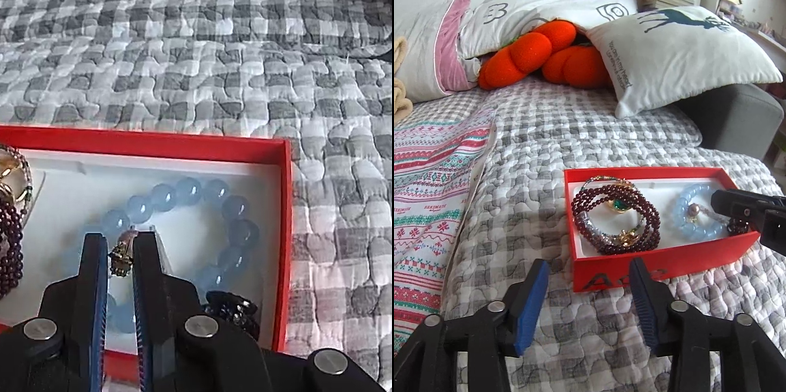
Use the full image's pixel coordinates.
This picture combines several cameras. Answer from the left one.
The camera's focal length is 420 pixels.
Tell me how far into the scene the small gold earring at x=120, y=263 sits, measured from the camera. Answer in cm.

roughly 15.8 cm

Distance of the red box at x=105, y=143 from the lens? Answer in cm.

roughly 18.1 cm

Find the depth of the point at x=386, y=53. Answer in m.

roughly 0.320 m

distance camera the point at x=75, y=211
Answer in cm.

roughly 17.9 cm

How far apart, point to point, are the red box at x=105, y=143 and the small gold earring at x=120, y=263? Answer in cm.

roughly 5.5 cm

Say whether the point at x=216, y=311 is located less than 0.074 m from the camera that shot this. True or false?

false

